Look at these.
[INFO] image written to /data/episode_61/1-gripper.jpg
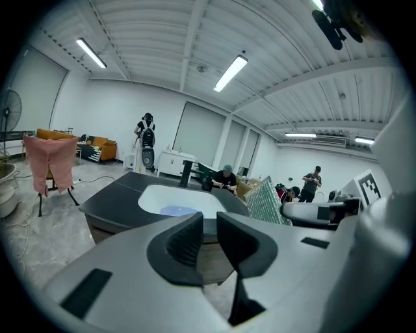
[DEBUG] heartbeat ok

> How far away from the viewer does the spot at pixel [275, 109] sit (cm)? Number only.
208
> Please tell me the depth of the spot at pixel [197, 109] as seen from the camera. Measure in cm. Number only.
316
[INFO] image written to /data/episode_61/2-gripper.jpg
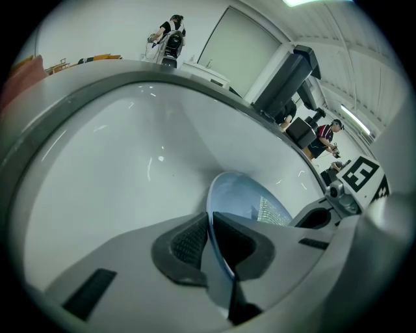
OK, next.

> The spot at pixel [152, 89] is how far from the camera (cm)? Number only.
9
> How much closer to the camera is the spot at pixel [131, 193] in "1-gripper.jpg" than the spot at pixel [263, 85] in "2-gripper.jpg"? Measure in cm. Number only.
167
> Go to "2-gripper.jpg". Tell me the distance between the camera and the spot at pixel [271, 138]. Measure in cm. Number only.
18
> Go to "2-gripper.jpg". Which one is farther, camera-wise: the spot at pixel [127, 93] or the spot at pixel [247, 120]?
spot at pixel [247, 120]
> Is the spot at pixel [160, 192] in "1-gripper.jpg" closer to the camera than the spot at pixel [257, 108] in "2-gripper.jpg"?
No
